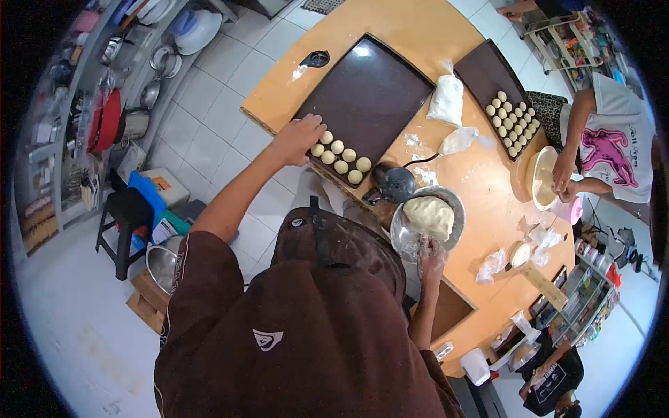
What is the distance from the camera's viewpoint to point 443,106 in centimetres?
46.0

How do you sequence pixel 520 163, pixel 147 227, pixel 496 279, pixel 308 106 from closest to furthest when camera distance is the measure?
1. pixel 308 106
2. pixel 520 163
3. pixel 496 279
4. pixel 147 227

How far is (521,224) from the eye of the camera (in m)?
0.619

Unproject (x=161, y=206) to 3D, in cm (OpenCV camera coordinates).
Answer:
(-102.5, -6.2, 92.0)

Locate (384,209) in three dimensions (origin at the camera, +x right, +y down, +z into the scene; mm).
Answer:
(127, -21, 592)

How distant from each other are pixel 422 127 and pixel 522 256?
0.684 m

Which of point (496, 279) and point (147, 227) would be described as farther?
point (147, 227)

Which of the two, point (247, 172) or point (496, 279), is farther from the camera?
point (496, 279)

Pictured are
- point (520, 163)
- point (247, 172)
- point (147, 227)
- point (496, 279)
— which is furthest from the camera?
point (147, 227)

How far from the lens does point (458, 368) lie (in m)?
0.946

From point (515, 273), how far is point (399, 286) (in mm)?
709

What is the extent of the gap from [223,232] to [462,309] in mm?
1003

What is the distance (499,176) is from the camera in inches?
22.07

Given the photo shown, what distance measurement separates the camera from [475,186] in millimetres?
572

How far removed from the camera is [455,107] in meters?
0.458

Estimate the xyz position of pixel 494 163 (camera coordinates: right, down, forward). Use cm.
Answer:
(50.5, -17.3, 54.9)

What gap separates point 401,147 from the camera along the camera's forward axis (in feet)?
1.737

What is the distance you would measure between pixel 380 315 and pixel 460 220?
0.384 metres

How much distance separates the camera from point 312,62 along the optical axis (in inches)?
18.77

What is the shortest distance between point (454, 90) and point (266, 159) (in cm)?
49.8

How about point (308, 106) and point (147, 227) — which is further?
point (147, 227)

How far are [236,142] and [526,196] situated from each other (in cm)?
152.9

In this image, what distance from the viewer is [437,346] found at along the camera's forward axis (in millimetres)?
835
